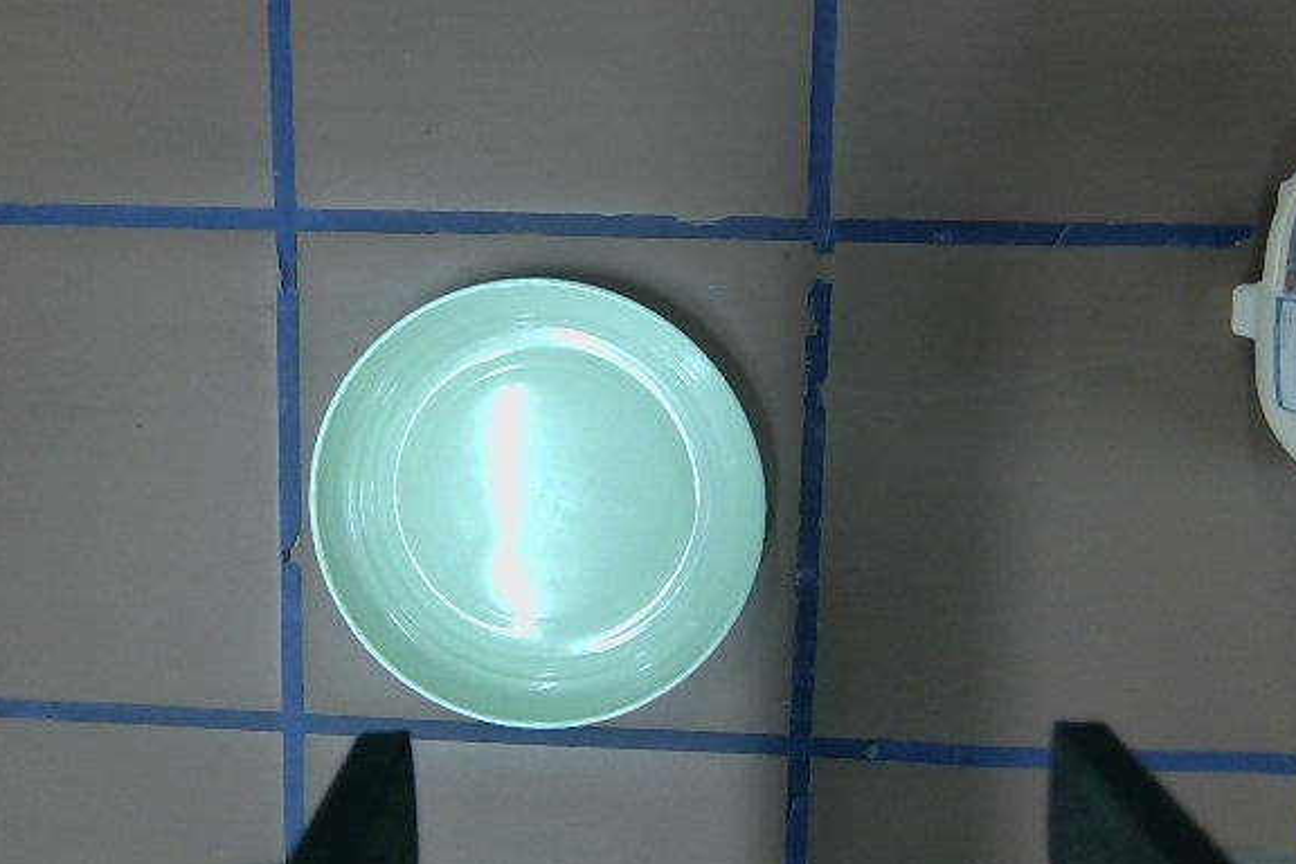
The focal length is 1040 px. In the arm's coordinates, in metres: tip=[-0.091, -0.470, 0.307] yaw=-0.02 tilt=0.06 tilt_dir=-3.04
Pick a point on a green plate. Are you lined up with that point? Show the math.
Green plate: pixel (541, 496)
Where the gripper would land: (711, 428)
Offset right in the picture: about -0.078 m
Offset up in the picture: about -0.033 m
Picture right, in the arm's axes = (cos(yaw), sin(yaw)) = (cos(-0.02), sin(-0.02)) = (1.000, -0.020)
Picture up, in the arm's axes = (-sin(yaw), cos(yaw)) = (0.020, 1.000)
Move = offset right * picture right + offset up * picture up = -0.078 * (1.000, -0.020) + (-0.033) * (0.020, 1.000) = (-0.079, -0.031) m
Target = tip + move = (-0.091, -0.470) + (-0.079, -0.031) = (-0.170, -0.501) m
Length of the move = sqrt((-0.079)^2 + (-0.031)^2) = 0.085 m
Lined up (within 0.02 m)? 0.085 >= 0.02, so no
